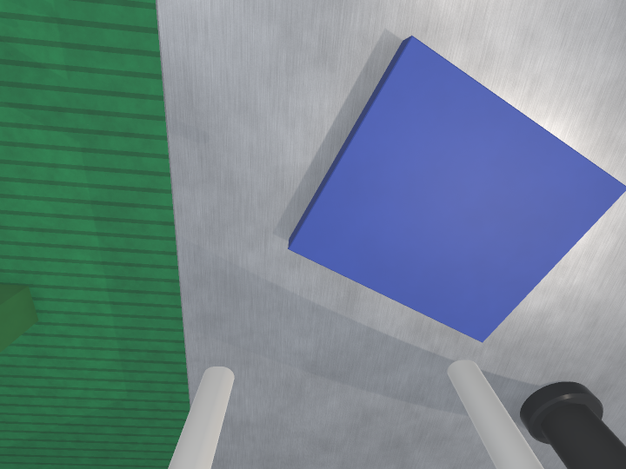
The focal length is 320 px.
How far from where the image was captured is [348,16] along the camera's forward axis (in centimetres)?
24.1

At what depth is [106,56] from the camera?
89.7cm

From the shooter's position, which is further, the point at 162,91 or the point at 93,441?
the point at 93,441

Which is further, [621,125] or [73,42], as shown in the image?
[73,42]

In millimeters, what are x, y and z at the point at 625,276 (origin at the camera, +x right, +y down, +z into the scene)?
(327, 44, 338)

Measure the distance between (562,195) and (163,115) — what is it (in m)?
1.00

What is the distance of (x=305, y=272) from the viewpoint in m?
0.33

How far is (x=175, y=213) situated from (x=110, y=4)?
90.2 cm

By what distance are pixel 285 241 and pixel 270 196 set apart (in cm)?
4.6

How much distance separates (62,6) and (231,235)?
99.7 cm

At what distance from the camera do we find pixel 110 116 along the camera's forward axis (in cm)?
95.7

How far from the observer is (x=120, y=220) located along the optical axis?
1084 millimetres

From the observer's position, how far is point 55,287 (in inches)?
46.32

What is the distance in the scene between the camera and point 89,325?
124.6 centimetres

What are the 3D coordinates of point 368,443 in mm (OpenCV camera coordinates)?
(73, 278, 430)

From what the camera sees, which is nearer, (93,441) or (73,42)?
(73,42)

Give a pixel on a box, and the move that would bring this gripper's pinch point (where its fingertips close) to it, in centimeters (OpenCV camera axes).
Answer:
(449,197), offset (10.6, -7.9, 15.9)

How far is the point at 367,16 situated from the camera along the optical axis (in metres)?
0.24
